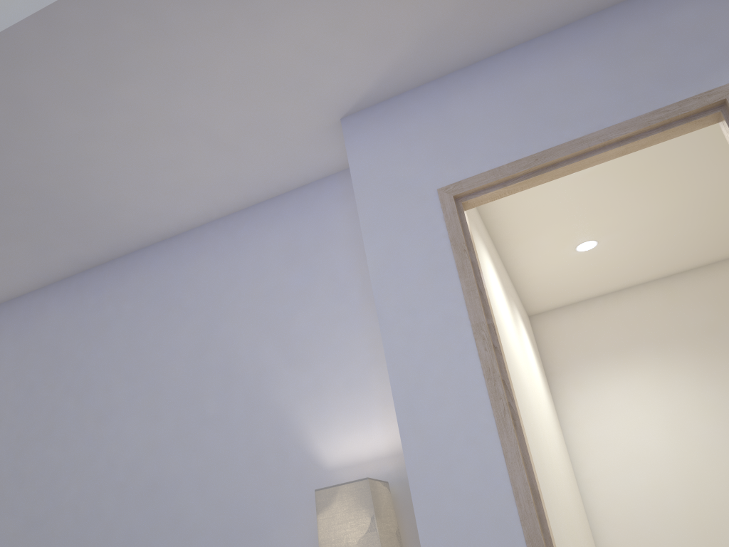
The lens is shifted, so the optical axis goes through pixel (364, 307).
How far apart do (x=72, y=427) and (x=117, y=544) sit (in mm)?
587

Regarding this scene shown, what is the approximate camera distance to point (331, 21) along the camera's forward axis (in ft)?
6.50

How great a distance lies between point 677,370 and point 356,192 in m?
3.03

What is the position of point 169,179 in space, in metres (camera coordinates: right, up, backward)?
(-0.79, 0.52, -2.56)

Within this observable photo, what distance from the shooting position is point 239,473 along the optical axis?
2.42 m

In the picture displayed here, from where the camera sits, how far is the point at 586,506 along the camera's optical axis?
13.7 feet

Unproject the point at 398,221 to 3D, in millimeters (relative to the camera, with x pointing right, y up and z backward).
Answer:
(116, 295, -2161)

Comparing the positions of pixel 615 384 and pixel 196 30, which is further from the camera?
pixel 615 384

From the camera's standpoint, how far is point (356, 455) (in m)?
2.27

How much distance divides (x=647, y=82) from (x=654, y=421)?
2857 millimetres

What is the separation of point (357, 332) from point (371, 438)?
41cm

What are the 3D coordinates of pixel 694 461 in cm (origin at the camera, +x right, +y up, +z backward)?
(211, -99, -404)

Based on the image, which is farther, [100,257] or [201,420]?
[100,257]

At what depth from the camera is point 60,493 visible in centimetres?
272

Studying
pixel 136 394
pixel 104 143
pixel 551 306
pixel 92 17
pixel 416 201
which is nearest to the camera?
pixel 92 17

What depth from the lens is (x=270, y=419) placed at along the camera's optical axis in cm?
245

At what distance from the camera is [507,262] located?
3813mm

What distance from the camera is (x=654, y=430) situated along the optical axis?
13.7 ft

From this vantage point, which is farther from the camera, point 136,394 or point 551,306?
point 551,306

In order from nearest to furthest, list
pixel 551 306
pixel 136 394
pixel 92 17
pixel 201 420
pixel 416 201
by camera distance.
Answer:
pixel 92 17
pixel 416 201
pixel 201 420
pixel 136 394
pixel 551 306

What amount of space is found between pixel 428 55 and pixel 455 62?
112 millimetres

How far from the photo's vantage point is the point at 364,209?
87.8 inches

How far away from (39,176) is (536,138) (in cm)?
185
